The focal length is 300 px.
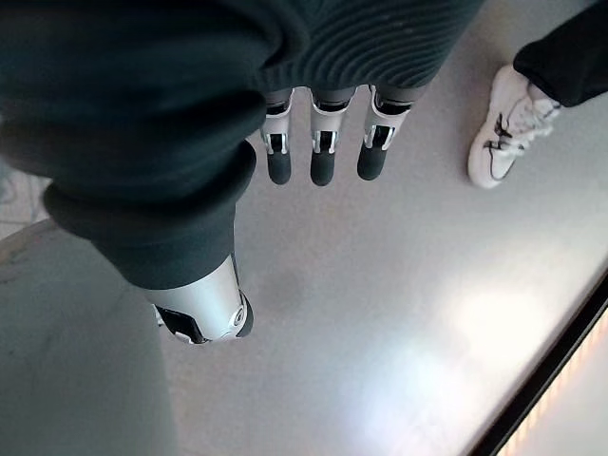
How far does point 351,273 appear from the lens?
2.105 feet

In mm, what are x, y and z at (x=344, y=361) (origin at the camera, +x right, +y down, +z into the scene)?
(121, 266, 671)

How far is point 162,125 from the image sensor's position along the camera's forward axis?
0.056m

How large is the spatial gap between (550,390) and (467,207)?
551 mm

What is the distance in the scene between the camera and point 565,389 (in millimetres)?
771

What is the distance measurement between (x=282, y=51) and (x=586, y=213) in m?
0.949

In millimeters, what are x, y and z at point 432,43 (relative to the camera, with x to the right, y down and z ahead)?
(36, -51, 76)

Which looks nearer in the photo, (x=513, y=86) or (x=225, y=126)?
(x=225, y=126)

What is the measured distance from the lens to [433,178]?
62.9 cm

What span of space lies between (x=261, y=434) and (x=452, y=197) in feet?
2.183

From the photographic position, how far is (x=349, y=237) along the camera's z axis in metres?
0.633

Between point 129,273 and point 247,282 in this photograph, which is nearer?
point 129,273

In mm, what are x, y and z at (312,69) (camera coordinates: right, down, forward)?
(6, -46, 80)

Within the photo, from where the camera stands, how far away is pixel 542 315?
742 mm

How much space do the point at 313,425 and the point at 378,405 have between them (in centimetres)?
15.9

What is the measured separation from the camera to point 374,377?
69.2 centimetres

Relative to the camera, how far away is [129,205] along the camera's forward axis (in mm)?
67

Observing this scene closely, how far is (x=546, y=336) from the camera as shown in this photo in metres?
0.757

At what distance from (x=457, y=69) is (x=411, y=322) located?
0.532m

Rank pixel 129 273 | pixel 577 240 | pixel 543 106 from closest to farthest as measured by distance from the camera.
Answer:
pixel 129 273 → pixel 543 106 → pixel 577 240

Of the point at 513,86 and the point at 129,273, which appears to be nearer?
the point at 129,273

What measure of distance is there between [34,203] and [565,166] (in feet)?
3.478

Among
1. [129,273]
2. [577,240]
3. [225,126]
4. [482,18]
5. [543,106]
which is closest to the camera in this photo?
[225,126]
